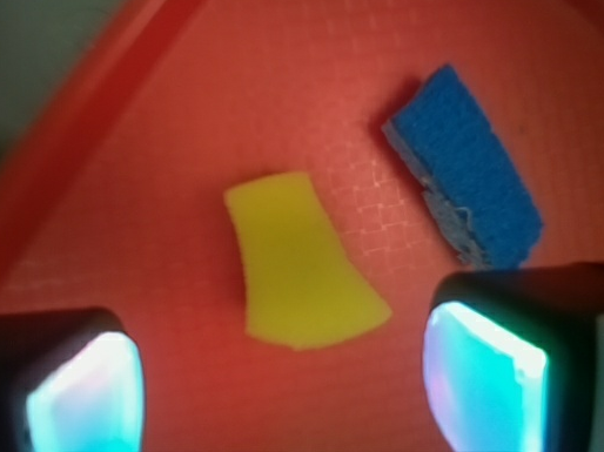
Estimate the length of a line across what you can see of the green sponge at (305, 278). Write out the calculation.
Actual size ≈ 5.1 cm
Endpoints: (273, 175), (326, 345)
Size in the image = sqrt((326 - 273)^2 + (345 - 175)^2) = 178 px
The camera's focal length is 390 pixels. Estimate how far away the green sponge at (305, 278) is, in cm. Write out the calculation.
Depth = focal length * actual size / size in the image = 390 * 5.1 / 178 = 11.2 cm
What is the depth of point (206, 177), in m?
0.133
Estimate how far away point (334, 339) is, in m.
0.111
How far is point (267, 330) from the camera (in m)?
0.110
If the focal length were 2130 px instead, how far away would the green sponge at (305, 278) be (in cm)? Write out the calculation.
Depth = focal length * actual size / size in the image = 2130 * 5.1 / 178 = 61.0 cm
